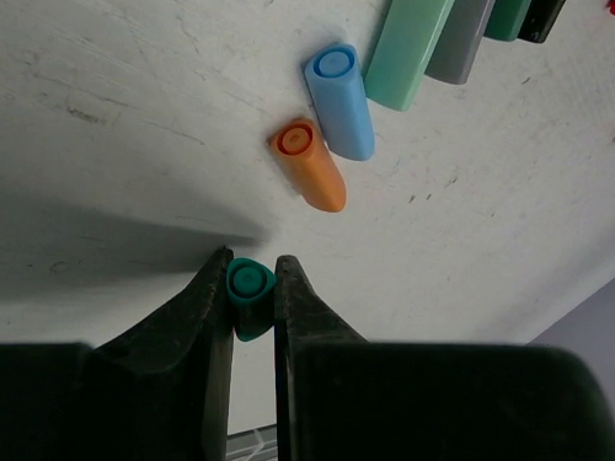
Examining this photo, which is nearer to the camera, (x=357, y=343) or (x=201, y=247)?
(x=357, y=343)

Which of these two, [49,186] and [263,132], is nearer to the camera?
[49,186]

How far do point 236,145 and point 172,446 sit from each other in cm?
7.1

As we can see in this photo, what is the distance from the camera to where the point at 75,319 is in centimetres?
13.3

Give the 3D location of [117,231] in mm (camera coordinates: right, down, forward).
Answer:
(-47, 0, 116)

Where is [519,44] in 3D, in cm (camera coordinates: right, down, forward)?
(6.4, -5.6, 14.6)

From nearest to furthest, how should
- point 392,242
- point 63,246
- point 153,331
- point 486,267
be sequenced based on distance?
1. point 153,331
2. point 63,246
3. point 392,242
4. point 486,267

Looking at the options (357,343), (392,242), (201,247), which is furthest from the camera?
(392,242)

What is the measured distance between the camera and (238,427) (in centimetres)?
29.8

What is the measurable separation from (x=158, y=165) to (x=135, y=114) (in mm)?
16

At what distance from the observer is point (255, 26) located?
9.3 centimetres

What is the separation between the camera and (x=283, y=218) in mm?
150

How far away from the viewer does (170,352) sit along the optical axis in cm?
7.4

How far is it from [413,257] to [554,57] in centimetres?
10.5

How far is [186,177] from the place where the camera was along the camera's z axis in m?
0.114

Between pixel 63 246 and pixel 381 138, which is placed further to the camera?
pixel 381 138

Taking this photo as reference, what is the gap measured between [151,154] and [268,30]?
3.6cm

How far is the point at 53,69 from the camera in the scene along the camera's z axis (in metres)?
0.078

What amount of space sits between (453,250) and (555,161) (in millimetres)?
64

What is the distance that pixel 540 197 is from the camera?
26.7 cm

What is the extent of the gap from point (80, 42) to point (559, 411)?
82 millimetres

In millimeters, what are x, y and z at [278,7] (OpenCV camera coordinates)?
(-6, -44, 92)

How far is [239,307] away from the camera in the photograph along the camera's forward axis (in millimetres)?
126
